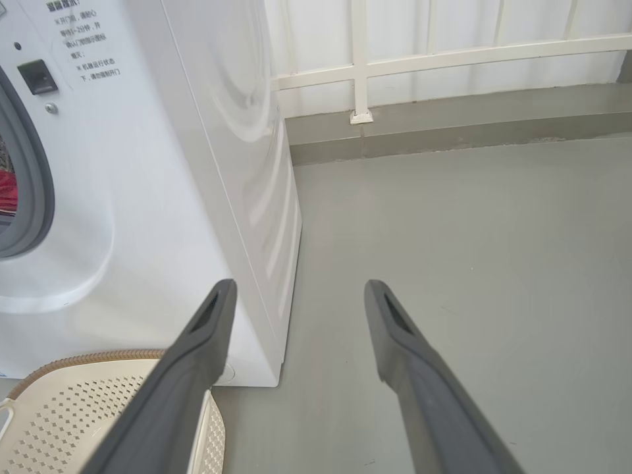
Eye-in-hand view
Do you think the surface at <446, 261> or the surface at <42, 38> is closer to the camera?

The surface at <42, 38> is the nearer one.

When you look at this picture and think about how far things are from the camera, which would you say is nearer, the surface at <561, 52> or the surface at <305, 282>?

The surface at <305, 282> is nearer.

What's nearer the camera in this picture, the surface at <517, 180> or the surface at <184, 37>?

The surface at <184, 37>, it seems.

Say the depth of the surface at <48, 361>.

Roughly 45.8 centimetres.

